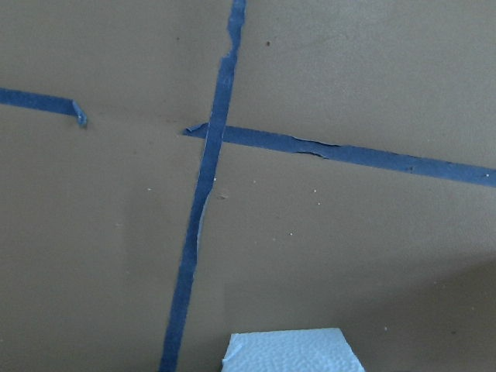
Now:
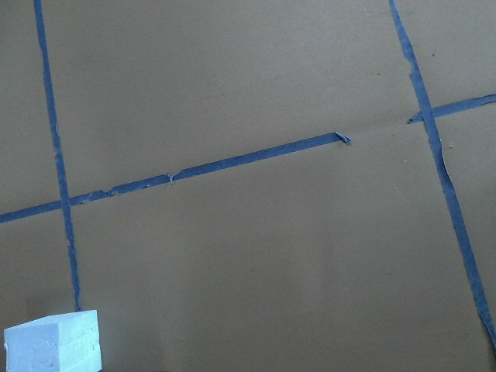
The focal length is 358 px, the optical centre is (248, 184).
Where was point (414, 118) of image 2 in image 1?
[193, 130]
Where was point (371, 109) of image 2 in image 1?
[140, 88]
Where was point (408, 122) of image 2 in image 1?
[183, 131]
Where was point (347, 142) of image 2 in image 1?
[81, 122]
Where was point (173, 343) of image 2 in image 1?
out of view
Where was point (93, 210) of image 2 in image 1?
out of view
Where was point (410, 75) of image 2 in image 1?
[220, 61]
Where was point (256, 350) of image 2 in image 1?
out of view
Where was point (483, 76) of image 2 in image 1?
[323, 109]
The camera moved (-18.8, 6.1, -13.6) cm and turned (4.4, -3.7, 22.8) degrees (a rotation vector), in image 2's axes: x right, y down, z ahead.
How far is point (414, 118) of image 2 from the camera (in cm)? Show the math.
Match in image 1: (193, 130)
Lens distortion: small
Without the rotation = (193, 130) rotated by (-4.4, 3.7, -22.8) degrees = (205, 178)
Disparity in x = 205 - 414 = -209 px
Pixels from centre = 205 - 248 = -43 px
Depth = (focal length * move right - pixels from centre * move ahead) / disparity = (358 * (-18.8) - (-43) * (-13.6)) / (-209) = (-6730.4 - 584.8) / (-209) = -7315.2 / (-209) = 35.0 cm
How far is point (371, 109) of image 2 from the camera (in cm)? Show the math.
Match in image 1: (140, 88)
Lens distortion: small
Without the rotation = (140, 88) rotated by (-4.4, 3.7, -22.8) degrees = (143, 161)
Disparity in x = 143 - 371 = -228 px
Pixels from centre = 143 - 248 = -105 px
Depth = (focal length * move right - pixels from centre * move ahead) / disparity = (358 * (-18.8) - (-105) * (-13.6)) / (-228) = (-6730.4 - 1428) / (-228) = -8158.4 / (-228) = 35.8 cm
